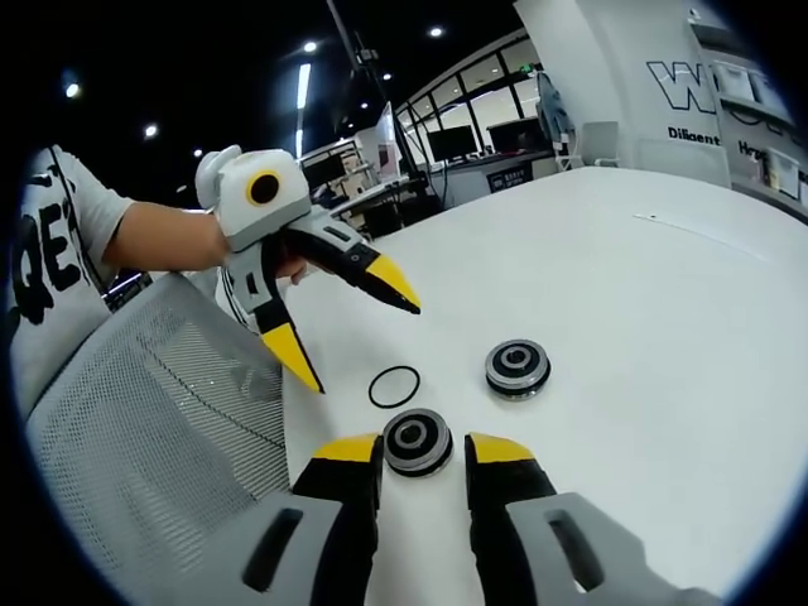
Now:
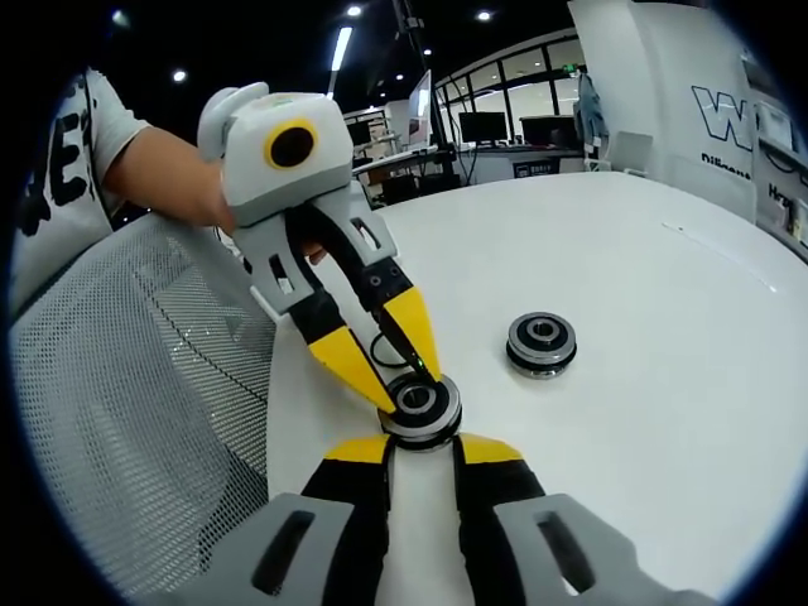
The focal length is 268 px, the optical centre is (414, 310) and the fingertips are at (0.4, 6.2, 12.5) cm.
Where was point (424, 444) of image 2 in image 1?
[421, 472]
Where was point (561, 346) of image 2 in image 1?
[534, 369]
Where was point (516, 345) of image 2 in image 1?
[493, 375]
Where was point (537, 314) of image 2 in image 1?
[510, 343]
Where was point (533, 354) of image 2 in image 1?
[509, 381]
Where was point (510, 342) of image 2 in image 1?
[488, 373]
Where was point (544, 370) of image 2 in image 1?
[524, 392]
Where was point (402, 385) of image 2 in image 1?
[398, 424]
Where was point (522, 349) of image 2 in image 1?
[498, 378]
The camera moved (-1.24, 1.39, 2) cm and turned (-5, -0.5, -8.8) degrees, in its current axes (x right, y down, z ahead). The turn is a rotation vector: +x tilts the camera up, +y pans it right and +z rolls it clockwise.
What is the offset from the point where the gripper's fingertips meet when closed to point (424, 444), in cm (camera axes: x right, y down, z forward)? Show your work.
In image 1: (421, 472)
Lens distortion: too large to triangulate
Depth by eye ≈ 11.5 cm
Right of the camera ≈ 0.4 cm
Down from the camera ≈ 6.3 cm
From the fingertips = (right, down, depth) - fingertips = (0.4, 6.3, 11.5) - (0.4, 6.2, 12.5) = (0.0, 0.1, -1.0) cm
Is that point where the fingertips would close? yes
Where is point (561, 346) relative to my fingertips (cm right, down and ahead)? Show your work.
In image 1: (534, 369)
Lens distortion: too large to triangulate
Depth by eye ≈ 13.3 cm
Right of the camera ≈ 8.2 cm
Down from the camera ≈ 2.0 cm
From the fingertips = (right, down, depth) - fingertips = (8.2, 2.0, 13.3) - (0.4, 6.2, 12.5) = (7.8, -4.2, 0.8) cm
Is that point where the fingertips would close? no
